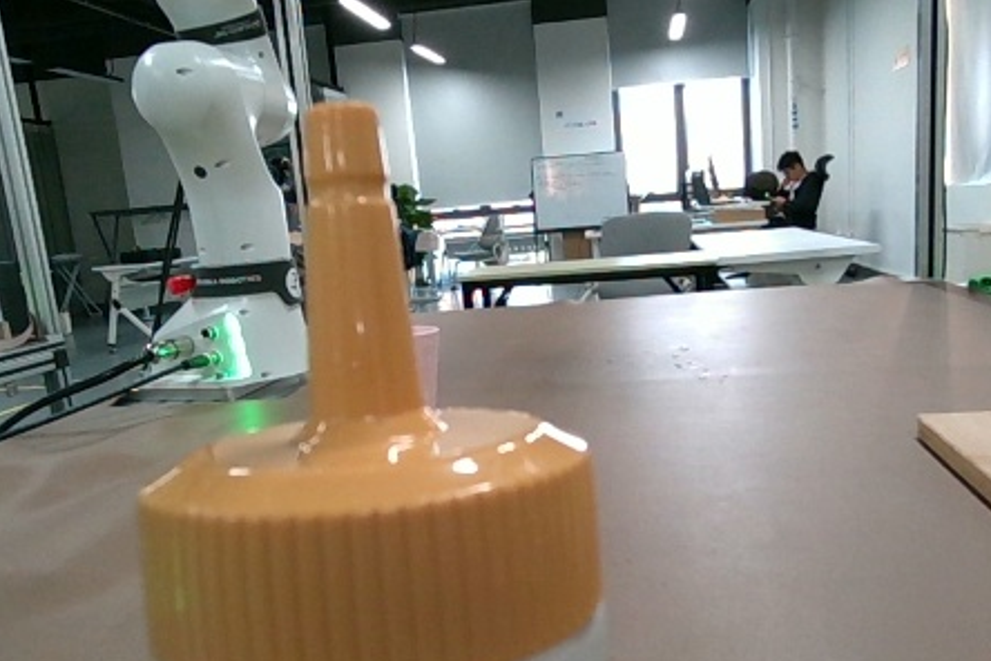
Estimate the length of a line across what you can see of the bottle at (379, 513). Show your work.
True size ≈ 5.3 cm
Edge pixels: (139, 517), (596, 510)
Size in the image = sqrt((596 - 139)^2 + (517 - 510)^2) = 457 px
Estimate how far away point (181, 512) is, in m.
0.093
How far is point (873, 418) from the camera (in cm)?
70.1
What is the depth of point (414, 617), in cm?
9.0
